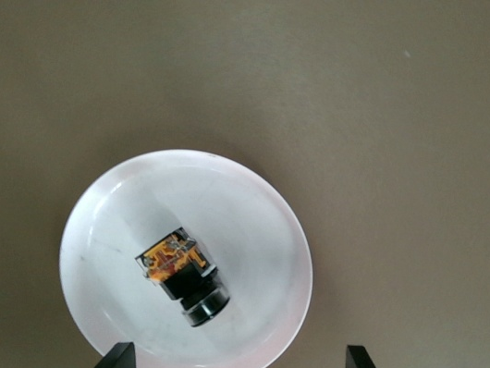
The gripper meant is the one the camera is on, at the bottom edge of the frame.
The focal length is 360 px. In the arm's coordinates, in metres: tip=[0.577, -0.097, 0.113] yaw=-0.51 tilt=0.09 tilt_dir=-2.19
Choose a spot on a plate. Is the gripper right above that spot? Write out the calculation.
Plate: pixel (275, 231)
Spot straight below the gripper: (253, 271)
Offset right in the picture ≈ 0.016 m
Offset up in the picture ≈ 0.032 m
Picture right, in the arm's axes = (cos(yaw), sin(yaw)) = (cos(-0.51), sin(-0.51)) = (0.873, -0.488)
Picture up, in the arm's axes = (-sin(yaw), cos(yaw)) = (0.488, 0.873)
Move = offset right × picture right + offset up × picture up = 0.016 × (0.873, -0.488) + 0.032 × (0.488, 0.873) = (0.030, 0.020) m
New position = tip + move = (0.577, -0.097) + (0.030, 0.020) = (0.607, -0.077) m
Distance to move = √(0.030² + 0.020²) = 0.036 m
Lined up (within 0.02 m)? 0.036 ≥ 0.02, so no
